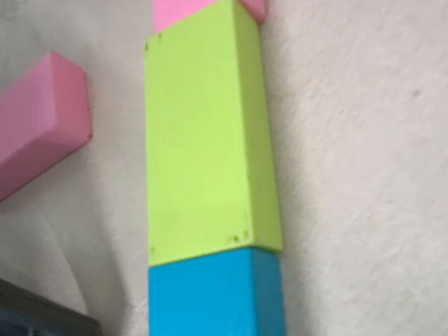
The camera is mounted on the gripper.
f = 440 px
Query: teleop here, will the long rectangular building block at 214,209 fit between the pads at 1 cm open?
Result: No
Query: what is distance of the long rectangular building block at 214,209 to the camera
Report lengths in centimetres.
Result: 9.8 cm
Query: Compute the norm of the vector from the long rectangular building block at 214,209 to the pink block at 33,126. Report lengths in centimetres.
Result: 8.1 cm
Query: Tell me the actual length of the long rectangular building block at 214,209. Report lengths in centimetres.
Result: 5.9 cm
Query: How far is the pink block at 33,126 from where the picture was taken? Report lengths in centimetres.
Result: 14.5 cm
